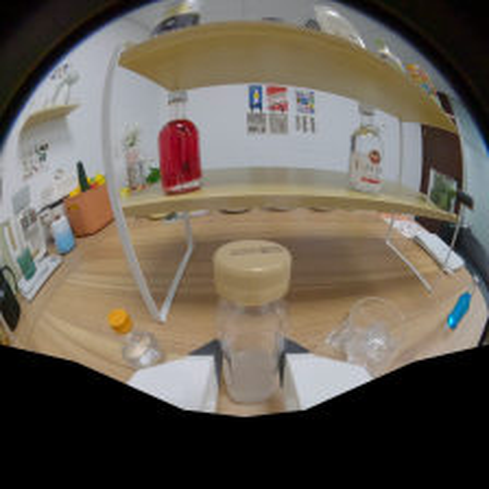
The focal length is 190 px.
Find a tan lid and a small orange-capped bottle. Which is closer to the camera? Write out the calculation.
Tan lid: at (247, 271), depth ≈ 7.5 cm
Small orange-capped bottle: at (140, 348), depth ≈ 11.6 cm
Depths: 7.5 < 11.6
Answer: tan lid
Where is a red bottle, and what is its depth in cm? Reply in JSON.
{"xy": [180, 145], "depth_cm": 13.6}
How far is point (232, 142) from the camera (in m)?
1.71
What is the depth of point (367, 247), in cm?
37.3
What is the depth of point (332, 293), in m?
0.26
